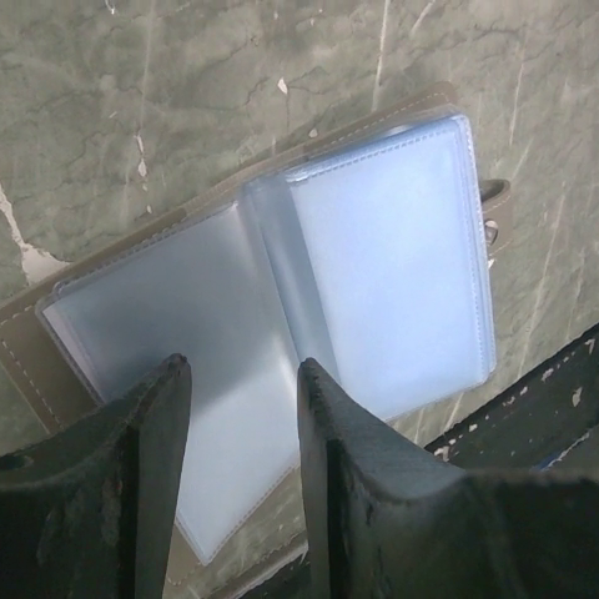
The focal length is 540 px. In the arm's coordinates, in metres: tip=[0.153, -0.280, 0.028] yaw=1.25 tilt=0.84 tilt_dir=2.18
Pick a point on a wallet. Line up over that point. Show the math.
Wallet: at (318, 262)
Spot straight below the gripper: (211, 347)
Gap right in the picture ~ 0.029 m
Gap up in the picture ~ 0.026 m
Picture right, in the arm's axes = (cos(yaw), sin(yaw)) = (cos(1.25), sin(1.25)) = (0.315, 0.949)
Picture up, in the arm's axes = (-sin(yaw), cos(yaw)) = (-0.949, 0.315)
Move = gap right * picture right + gap up * picture up = 0.029 * (0.315, 0.949) + 0.026 * (-0.949, 0.315) = (-0.016, 0.036) m
Goal = tip + move = (0.153, -0.280) + (-0.016, 0.036) = (0.137, -0.244) m
Length of the move = sqrt((-0.016)**2 + 0.036**2) = 0.039 m
Lined up already (within 0.02 m)? 0.039 >= 0.02, so no
